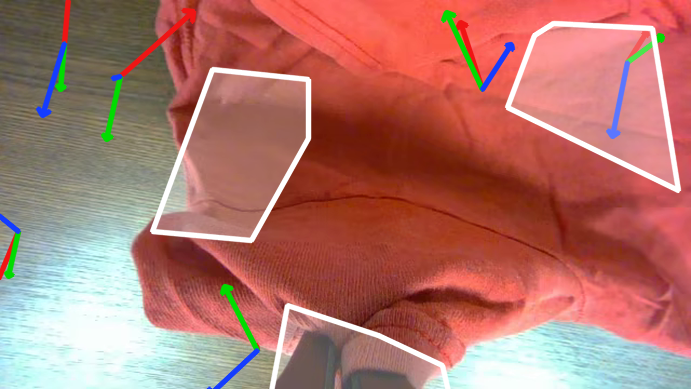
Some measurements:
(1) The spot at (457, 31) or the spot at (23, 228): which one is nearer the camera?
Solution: the spot at (457, 31)
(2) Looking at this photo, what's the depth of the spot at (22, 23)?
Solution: roughly 21.3 centimetres
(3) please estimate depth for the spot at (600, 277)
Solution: roughly 20.8 centimetres
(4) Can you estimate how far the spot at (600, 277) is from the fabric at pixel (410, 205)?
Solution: roughly 12.2 centimetres
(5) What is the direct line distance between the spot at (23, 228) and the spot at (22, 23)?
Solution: roughly 13.3 centimetres
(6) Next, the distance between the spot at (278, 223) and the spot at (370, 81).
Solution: roughly 9.6 centimetres
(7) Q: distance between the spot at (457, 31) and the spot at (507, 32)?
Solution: roughly 2.8 centimetres
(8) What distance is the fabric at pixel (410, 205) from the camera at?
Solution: roughly 20.7 centimetres
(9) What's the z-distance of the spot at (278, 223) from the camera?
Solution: roughly 18.9 centimetres
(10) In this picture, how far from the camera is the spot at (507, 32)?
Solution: roughly 18.4 centimetres
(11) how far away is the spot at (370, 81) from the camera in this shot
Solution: roughly 20.2 centimetres
